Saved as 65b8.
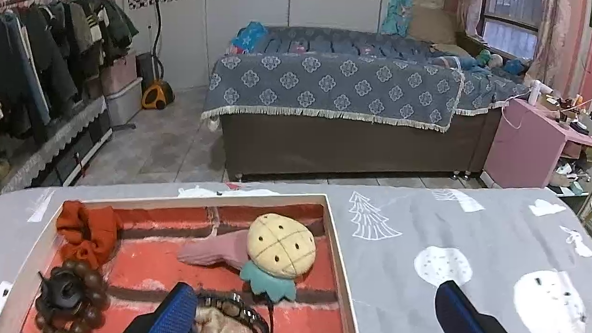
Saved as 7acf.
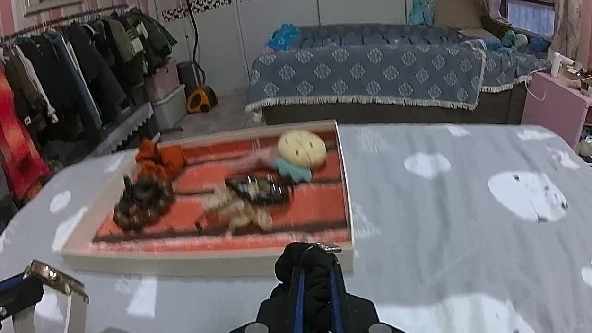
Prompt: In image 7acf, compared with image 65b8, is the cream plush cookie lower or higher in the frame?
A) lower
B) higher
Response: B)

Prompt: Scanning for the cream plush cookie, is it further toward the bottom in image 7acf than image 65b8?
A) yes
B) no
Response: B)

